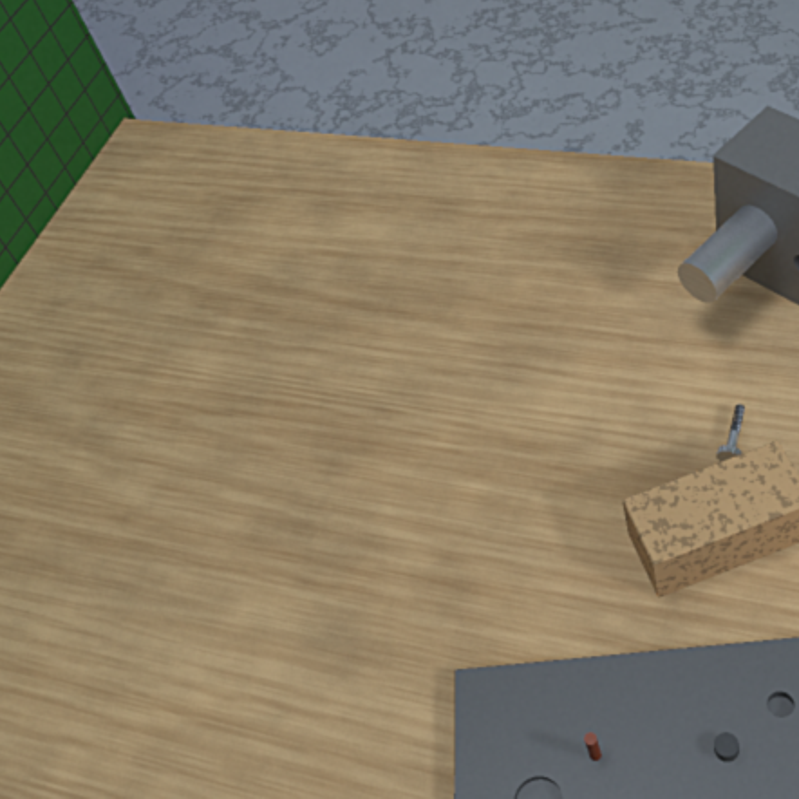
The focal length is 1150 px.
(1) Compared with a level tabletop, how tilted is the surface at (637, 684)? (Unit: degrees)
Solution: 0 deg
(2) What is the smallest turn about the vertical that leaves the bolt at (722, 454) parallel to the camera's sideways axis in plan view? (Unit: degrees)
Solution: 69 deg
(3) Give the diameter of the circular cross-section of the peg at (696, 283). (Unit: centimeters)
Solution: 2.9 centimetres
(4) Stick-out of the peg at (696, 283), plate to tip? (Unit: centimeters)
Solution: 5.8 centimetres
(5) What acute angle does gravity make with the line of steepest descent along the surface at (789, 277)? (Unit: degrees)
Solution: 0 deg
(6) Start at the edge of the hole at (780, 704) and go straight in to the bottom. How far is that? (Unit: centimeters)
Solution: 0.6 centimetres
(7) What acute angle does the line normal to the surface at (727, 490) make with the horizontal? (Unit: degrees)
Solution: 90 deg
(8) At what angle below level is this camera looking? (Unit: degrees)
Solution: 50 deg
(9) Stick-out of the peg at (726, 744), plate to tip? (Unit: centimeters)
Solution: 0.7 centimetres
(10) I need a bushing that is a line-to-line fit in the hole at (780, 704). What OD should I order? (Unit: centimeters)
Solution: 1.3 centimetres
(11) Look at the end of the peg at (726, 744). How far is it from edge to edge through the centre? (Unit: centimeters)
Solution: 1.2 centimetres
